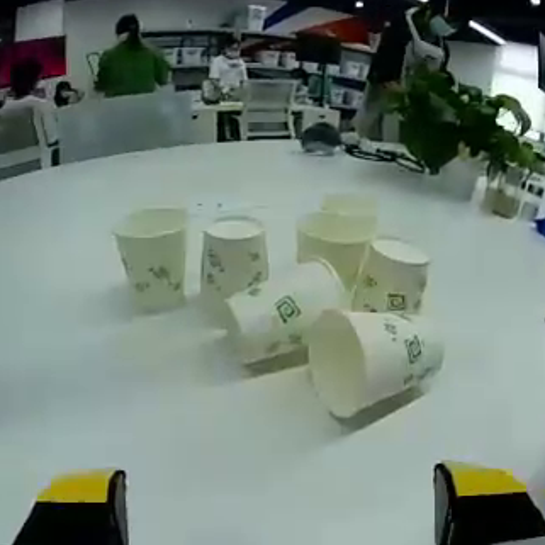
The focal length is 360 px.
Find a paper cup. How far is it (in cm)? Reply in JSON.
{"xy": [367, 357], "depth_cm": 21.5}
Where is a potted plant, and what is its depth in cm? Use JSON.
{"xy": [455, 134], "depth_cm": 67.0}
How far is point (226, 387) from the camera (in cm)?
26.7
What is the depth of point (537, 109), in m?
3.959
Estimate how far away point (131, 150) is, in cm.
99.3
